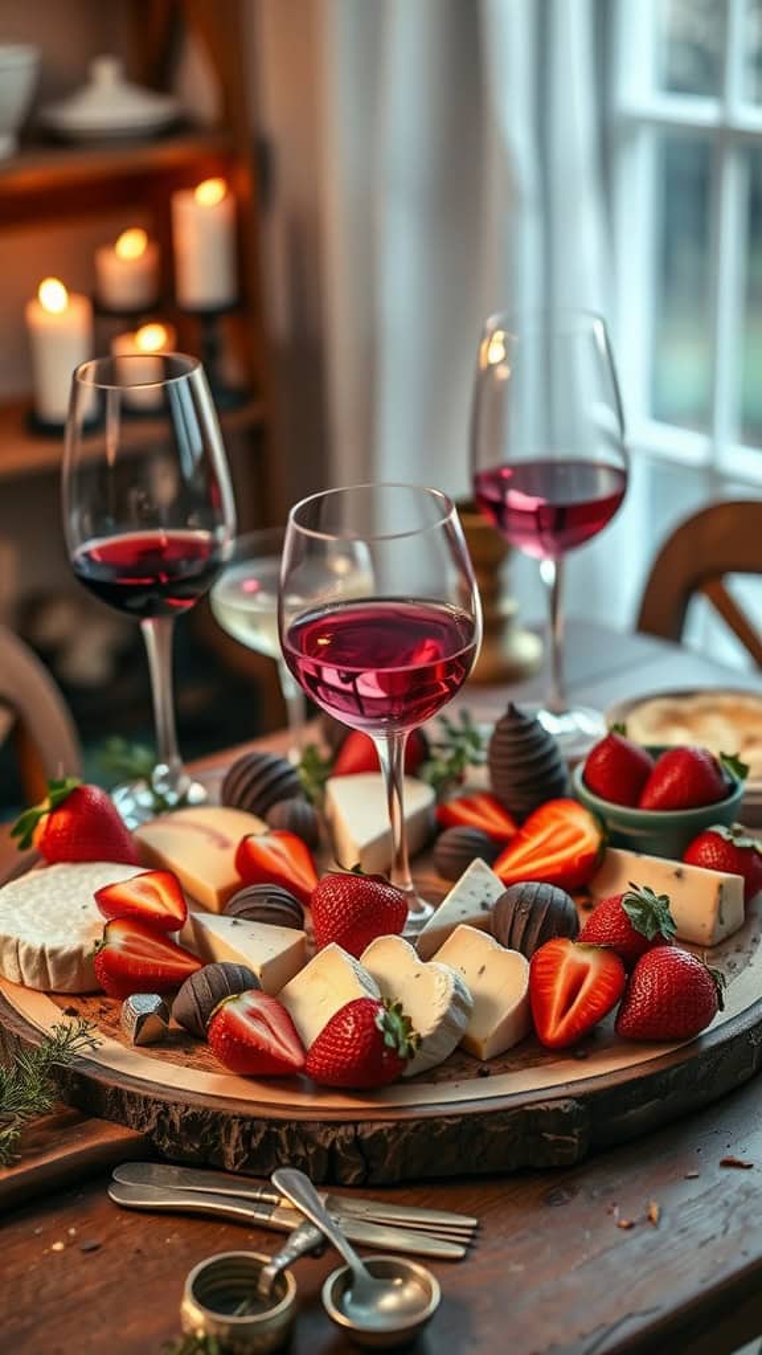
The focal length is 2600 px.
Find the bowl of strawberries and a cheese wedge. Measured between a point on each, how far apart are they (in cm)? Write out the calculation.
Bowl of strawberries: pixel (658, 791), depth ≈ 124.0 cm
Cheese wedge: pixel (684, 892), depth ≈ 118.8 cm
Offset in the image plane ≈ 4.4 cm
Depth offset = 124.0 - 118.8 = 5.2 cm
Straight-line distance = √(offset in the image plane² + depth offset²) = √(4.4² + 5.2²) = 6.8 cm
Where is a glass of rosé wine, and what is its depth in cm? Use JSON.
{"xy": [148, 520], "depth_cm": 134.0}
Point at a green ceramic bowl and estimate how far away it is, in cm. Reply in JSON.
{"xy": [656, 821], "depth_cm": 123.4}
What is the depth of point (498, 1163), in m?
1.086
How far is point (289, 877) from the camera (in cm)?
123.9
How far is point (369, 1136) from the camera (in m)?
1.072
